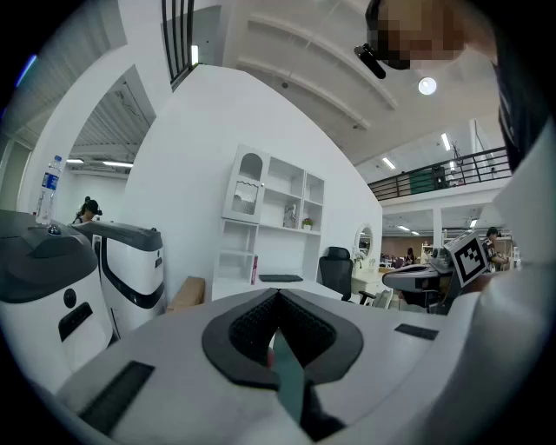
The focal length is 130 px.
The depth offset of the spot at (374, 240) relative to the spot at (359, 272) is 0.54 meters.
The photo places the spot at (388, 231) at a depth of 5.84 meters.
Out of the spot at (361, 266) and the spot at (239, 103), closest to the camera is the spot at (239, 103).
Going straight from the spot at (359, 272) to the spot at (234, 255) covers 1.75 meters.
